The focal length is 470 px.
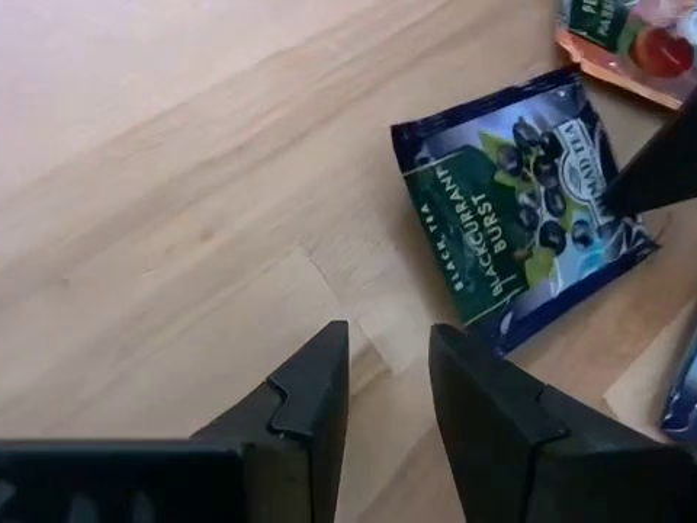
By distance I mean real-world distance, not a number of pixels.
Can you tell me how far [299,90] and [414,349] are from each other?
0.07m

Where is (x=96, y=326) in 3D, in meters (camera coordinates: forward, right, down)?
(0.104, -0.055, 0.014)

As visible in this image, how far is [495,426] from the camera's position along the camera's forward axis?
0.07 m

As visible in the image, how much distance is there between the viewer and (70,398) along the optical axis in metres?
0.10

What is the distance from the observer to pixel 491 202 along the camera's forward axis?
5.02 inches

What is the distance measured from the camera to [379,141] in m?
0.13

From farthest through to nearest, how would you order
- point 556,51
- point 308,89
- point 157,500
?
point 556,51 > point 308,89 > point 157,500

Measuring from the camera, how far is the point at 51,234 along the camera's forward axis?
10.4 cm

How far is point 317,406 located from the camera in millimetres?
66

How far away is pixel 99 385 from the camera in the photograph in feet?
0.34

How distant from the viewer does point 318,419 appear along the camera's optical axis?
0.06 meters

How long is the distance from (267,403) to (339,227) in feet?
0.21

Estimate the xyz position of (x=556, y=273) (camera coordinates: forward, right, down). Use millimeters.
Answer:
(133, 60, 4)

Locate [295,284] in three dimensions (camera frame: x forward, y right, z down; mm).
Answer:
(117, -13, 6)

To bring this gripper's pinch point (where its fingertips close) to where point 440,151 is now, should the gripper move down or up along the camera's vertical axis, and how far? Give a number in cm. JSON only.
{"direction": "up", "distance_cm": 4.9}

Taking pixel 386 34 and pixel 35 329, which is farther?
pixel 386 34

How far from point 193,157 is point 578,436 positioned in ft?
0.33

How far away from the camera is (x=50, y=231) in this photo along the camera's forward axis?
0.10 metres

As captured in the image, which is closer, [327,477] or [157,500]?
[157,500]

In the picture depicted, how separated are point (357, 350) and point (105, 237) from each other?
6.5 cm

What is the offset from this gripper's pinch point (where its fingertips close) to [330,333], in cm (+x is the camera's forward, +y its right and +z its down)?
(-1.2, -1.5, -0.5)

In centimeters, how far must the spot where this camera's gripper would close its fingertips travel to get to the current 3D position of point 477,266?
3.3

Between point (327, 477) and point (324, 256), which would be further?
point (324, 256)

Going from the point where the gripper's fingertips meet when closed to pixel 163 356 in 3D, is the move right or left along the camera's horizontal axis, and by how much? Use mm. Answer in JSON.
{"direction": "left", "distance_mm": 54}

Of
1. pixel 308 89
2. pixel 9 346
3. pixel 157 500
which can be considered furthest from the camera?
pixel 308 89

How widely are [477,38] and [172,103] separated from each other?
92mm

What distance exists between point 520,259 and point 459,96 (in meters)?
0.05
